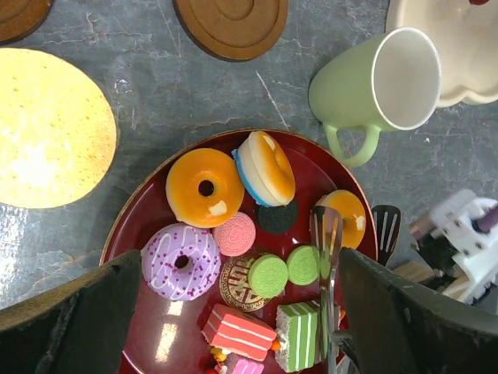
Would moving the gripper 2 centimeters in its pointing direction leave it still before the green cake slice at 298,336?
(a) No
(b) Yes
b

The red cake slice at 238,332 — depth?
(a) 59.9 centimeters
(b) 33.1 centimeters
b

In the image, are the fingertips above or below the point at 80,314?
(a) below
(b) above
b

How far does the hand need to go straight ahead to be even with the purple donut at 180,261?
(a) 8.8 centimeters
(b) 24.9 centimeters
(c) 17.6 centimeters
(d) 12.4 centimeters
a

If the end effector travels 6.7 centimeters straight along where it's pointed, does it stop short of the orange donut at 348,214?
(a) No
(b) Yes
b

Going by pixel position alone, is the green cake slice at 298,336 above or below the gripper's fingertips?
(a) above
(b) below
b

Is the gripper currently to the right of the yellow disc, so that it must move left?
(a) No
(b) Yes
b

